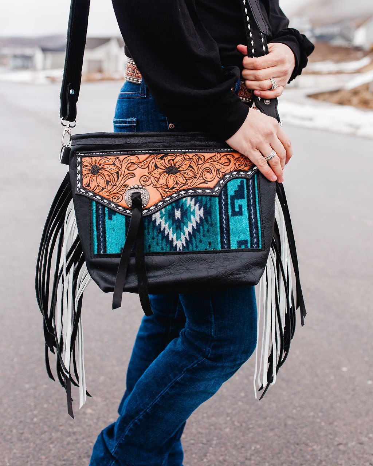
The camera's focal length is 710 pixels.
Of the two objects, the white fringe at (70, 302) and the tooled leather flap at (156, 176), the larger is the white fringe.
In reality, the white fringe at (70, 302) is 34mm wide.
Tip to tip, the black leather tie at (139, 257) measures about 174mm.
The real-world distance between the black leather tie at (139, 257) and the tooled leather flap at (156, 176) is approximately 125mm.
